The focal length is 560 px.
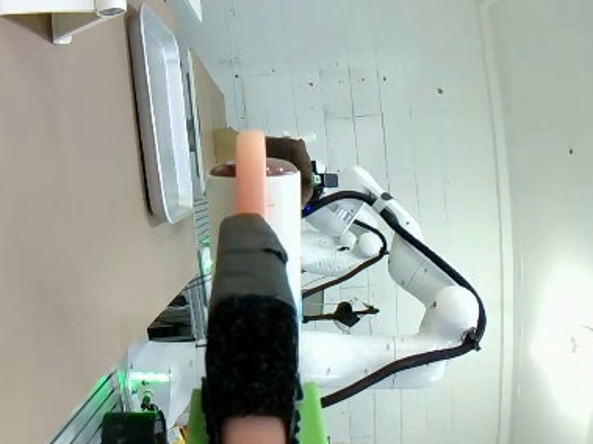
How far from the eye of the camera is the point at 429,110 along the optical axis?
429.7cm

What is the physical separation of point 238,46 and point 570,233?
2.803 metres

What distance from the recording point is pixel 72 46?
56.8cm

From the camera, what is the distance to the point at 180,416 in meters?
1.093

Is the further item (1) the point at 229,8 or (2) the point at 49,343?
(1) the point at 229,8

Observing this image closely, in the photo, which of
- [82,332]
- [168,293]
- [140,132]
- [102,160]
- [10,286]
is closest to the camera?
[10,286]

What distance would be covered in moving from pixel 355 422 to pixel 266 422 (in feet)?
14.864

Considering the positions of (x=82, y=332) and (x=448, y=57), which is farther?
(x=448, y=57)

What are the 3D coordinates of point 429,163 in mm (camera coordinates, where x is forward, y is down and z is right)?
(4303, -463, 1034)

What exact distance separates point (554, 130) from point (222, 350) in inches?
145.64

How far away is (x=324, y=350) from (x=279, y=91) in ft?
11.576

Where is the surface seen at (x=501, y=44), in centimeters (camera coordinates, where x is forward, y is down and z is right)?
(391.9, -133.6, 153.8)

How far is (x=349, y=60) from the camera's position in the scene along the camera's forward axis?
431.7cm

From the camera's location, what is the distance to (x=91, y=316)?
0.552 metres

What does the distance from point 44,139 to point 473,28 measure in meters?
4.382

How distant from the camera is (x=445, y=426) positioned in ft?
14.097

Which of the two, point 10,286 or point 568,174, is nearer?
point 10,286

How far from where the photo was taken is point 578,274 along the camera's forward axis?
10.478 feet

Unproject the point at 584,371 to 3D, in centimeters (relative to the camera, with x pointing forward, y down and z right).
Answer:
(311.4, 87.5, 180.2)

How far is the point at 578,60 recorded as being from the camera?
9.732 feet

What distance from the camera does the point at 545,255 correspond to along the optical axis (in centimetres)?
362.3

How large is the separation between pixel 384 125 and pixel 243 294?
433.3 centimetres

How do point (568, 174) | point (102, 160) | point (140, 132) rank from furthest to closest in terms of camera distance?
point (568, 174), point (140, 132), point (102, 160)
